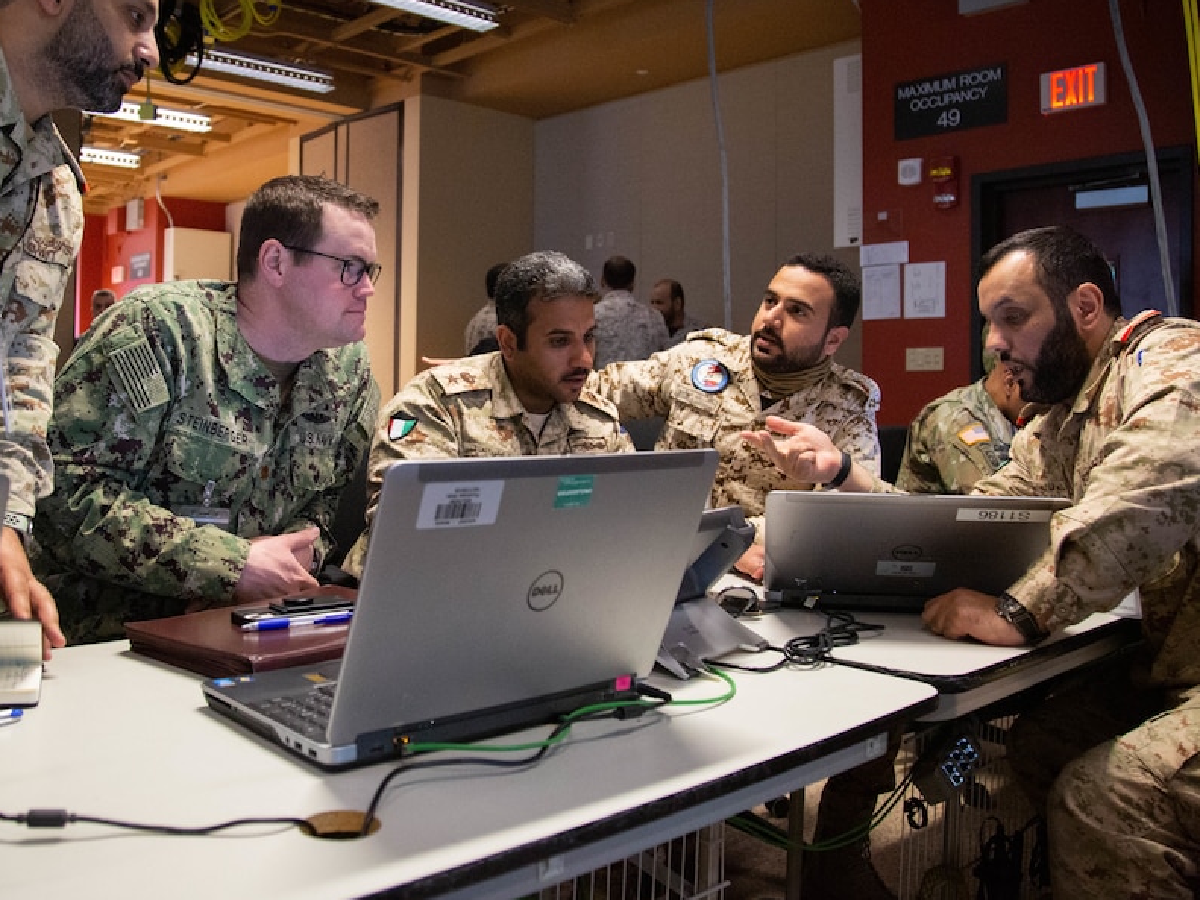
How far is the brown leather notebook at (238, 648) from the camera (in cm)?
130.5
